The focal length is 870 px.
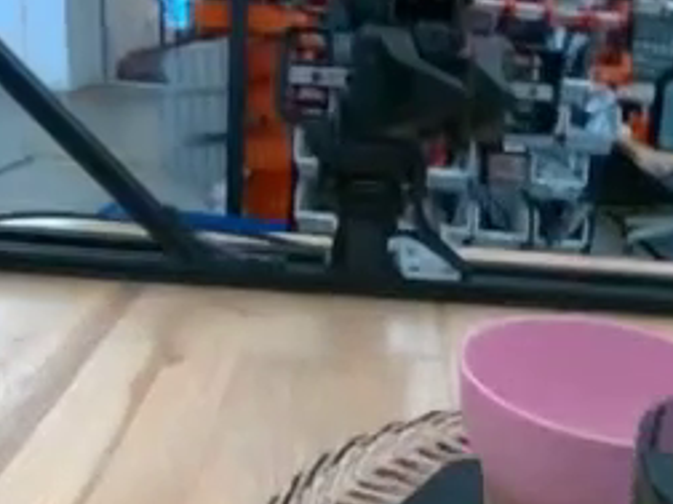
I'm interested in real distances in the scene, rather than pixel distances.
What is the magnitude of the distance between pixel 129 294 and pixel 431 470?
0.35 meters

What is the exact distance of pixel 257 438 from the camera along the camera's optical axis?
49.4 cm

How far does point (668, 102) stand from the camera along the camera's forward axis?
7.472ft

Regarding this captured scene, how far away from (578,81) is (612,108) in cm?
11.6

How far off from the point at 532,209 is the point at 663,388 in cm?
193.2

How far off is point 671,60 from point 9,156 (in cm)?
293.6

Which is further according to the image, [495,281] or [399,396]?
[495,281]

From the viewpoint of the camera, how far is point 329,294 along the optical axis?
29.28 inches

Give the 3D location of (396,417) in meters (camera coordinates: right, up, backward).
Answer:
(0.037, -0.102, -0.527)

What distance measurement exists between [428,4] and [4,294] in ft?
1.30

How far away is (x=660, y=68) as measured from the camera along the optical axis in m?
2.35

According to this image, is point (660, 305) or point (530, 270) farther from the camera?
point (530, 270)

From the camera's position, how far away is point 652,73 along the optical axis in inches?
94.39

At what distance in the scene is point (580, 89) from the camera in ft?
7.28

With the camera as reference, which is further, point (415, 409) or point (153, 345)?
point (153, 345)

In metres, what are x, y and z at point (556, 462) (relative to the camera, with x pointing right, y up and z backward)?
(0.092, -0.088, -0.346)

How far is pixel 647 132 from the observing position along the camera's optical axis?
239.7 cm

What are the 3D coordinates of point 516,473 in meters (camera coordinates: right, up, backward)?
(0.079, -0.097, -0.365)

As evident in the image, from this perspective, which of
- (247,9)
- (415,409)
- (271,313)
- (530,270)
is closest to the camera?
(415,409)

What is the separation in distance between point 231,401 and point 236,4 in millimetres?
2345

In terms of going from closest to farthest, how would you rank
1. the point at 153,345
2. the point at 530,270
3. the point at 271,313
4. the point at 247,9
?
the point at 153,345
the point at 271,313
the point at 530,270
the point at 247,9

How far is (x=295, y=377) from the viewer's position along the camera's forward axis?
0.58 metres

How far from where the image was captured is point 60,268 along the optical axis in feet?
2.46
